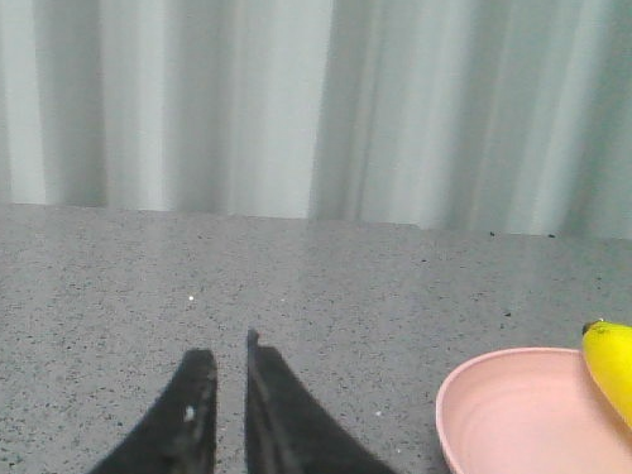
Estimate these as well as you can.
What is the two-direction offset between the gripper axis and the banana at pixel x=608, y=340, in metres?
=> right: 0.220, then down: 0.105
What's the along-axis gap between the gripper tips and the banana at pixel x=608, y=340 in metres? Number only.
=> 0.217
